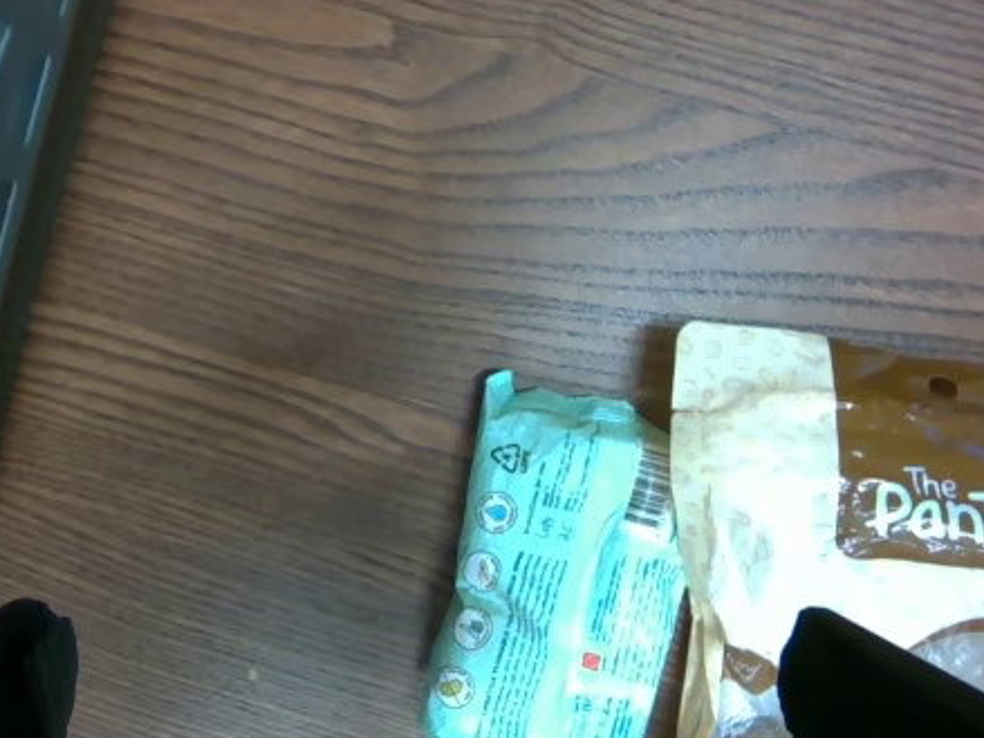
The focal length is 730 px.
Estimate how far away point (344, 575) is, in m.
0.26
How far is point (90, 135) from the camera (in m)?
0.25
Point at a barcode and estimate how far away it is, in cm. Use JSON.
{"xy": [646, 514], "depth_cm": 22.7}
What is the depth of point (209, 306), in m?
0.25
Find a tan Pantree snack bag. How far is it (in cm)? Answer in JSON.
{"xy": [904, 485], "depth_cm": 19.3}
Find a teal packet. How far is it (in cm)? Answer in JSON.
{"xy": [557, 633], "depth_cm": 22.6}
